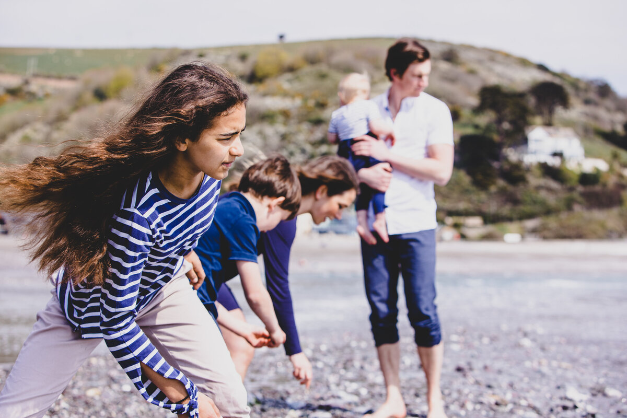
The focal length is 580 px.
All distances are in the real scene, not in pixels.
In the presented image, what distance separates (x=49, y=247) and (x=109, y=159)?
20.4 inches

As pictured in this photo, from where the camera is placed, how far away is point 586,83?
256 feet

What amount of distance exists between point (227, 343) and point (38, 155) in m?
1.56

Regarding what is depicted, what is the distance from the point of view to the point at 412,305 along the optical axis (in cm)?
393

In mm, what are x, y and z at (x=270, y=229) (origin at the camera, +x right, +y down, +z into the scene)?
(-244, 115, 3297)

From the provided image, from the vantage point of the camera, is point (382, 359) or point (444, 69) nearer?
point (382, 359)

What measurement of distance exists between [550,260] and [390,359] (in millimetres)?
17639

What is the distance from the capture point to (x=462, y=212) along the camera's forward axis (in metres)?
31.7

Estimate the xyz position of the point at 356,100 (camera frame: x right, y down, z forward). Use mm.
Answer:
(329, -838, 4449)

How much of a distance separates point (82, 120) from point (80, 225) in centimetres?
4190

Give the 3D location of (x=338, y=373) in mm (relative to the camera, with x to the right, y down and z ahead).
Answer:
(220, 1464, 5113)

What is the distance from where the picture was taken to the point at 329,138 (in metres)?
4.63

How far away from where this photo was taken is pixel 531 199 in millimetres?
34125

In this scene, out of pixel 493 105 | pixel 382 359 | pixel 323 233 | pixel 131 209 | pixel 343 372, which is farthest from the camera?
pixel 493 105

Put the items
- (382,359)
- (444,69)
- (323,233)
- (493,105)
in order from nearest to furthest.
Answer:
(382,359) → (323,233) → (493,105) → (444,69)

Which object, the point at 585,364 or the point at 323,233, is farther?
the point at 323,233

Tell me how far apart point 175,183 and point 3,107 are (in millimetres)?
65526

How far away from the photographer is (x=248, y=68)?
55625 mm

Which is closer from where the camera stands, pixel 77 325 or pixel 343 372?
pixel 77 325

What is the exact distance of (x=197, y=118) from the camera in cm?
218

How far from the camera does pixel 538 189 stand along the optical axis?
36.7 metres

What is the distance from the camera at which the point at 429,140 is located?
4.08m

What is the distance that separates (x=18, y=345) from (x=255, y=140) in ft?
96.8
